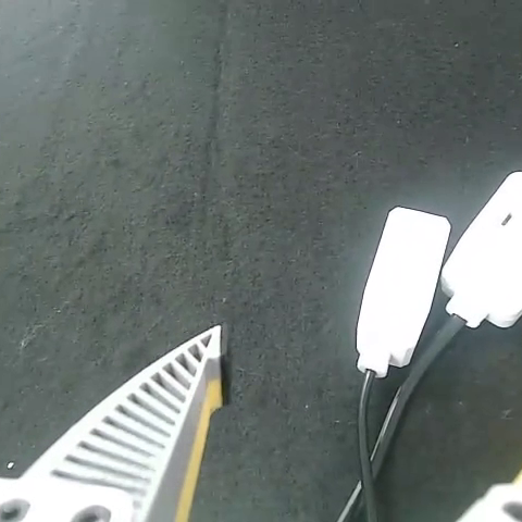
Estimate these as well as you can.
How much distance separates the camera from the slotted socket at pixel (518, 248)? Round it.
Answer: 17cm
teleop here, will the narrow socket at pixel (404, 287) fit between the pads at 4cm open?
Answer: Yes
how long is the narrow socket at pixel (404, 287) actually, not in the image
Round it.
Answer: 6cm
